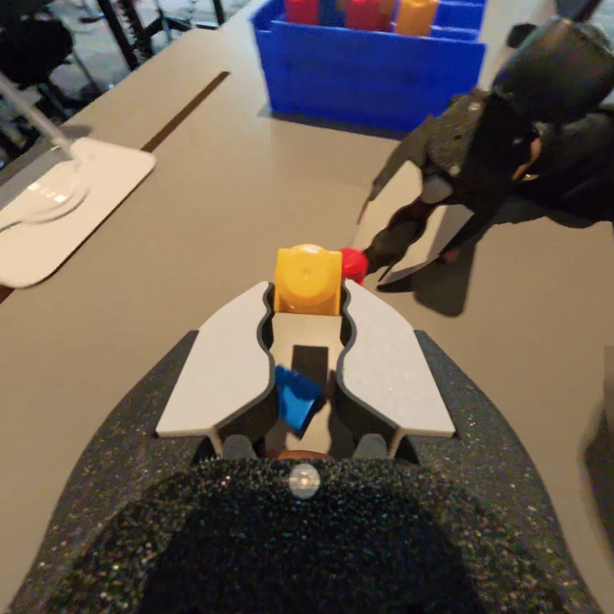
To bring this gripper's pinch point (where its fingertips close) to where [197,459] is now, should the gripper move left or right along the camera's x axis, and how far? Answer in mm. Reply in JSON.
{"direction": "left", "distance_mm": 24}

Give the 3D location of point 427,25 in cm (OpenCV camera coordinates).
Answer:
(14.1, -33.1, 30.3)

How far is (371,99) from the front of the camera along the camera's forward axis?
1.144ft

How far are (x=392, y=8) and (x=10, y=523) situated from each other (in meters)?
0.69

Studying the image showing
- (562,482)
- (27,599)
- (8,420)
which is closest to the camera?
(27,599)

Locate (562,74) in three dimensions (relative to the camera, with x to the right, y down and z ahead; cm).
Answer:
(11.2, -10.2, 11.3)

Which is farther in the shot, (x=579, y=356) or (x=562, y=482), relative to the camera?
(x=579, y=356)

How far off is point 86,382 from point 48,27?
226.0 cm

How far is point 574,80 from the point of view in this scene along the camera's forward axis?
112 millimetres

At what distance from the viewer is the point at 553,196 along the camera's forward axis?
294mm

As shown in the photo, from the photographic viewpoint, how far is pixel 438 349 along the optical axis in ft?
0.29

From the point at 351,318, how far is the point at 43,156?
1.692ft

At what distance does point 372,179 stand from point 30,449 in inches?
16.91

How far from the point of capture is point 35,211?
306 millimetres

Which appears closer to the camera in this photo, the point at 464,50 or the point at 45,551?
the point at 45,551

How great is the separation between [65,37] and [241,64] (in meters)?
1.85

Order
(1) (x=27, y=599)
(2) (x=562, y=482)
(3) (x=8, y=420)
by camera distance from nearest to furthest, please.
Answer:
(1) (x=27, y=599) < (2) (x=562, y=482) < (3) (x=8, y=420)

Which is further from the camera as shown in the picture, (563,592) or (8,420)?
(8,420)

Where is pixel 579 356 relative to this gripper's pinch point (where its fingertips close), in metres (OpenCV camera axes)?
(0.238, 0.052, 0.081)

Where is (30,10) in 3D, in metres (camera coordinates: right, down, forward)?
(-1.164, -1.249, 1.085)

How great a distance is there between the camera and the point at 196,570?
0.130ft

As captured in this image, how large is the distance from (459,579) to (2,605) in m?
0.29

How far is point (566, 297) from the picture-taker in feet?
0.82

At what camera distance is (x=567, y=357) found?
0.22m

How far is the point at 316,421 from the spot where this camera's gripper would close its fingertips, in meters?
0.12

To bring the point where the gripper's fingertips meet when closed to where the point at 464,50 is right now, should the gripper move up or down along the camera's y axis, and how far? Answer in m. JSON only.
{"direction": "up", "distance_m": 0.266}

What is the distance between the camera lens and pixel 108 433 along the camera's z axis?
6.1cm
